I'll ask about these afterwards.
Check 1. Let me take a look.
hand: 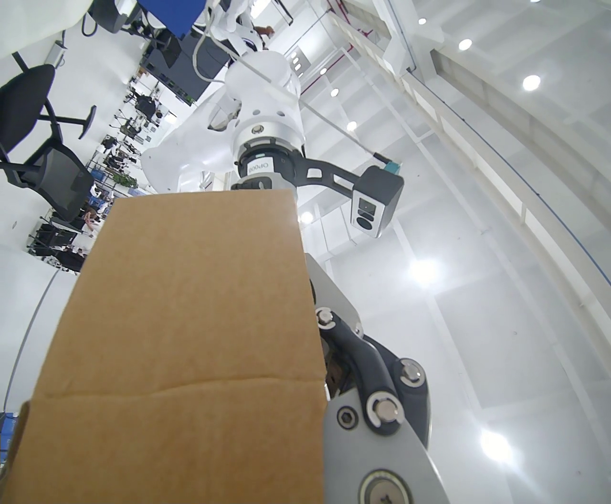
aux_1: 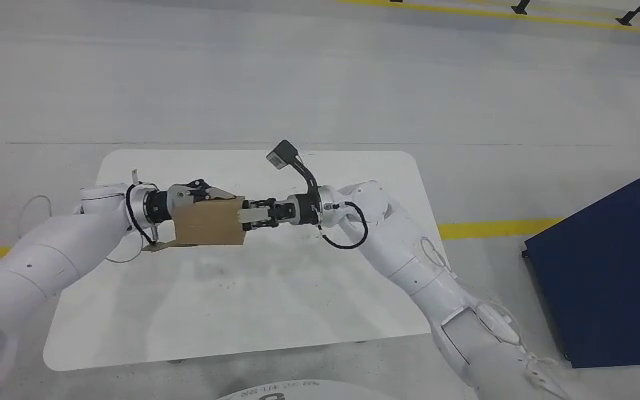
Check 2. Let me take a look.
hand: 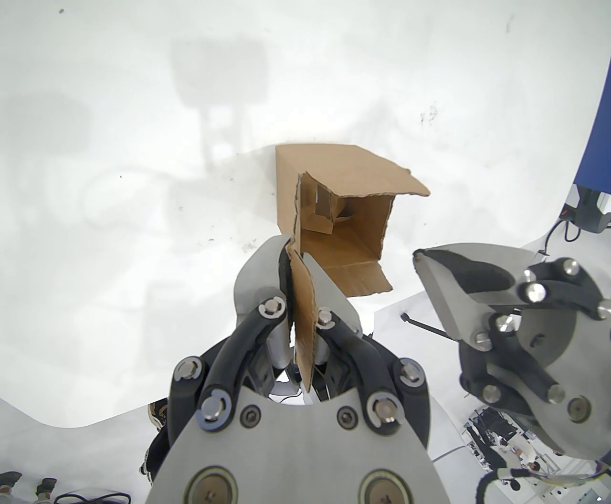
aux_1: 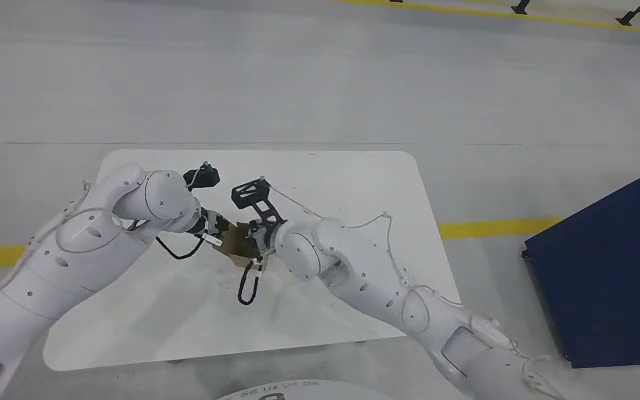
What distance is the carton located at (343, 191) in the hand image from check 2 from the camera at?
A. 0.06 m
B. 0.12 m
B
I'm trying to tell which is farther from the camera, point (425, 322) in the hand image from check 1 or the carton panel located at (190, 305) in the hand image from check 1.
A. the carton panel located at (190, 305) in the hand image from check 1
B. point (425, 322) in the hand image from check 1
B
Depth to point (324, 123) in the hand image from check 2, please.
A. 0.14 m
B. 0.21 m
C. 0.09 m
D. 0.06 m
B
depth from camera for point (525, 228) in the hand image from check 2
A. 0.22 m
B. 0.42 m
B
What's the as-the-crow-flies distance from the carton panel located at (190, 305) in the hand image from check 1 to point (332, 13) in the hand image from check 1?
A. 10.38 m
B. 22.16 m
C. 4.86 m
A
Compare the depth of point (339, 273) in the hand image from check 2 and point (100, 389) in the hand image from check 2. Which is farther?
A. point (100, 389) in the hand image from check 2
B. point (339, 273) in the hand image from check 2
A
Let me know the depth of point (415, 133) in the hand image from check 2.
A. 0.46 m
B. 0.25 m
B
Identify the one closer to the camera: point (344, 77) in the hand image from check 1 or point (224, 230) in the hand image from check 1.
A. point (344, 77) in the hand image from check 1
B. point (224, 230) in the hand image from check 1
B
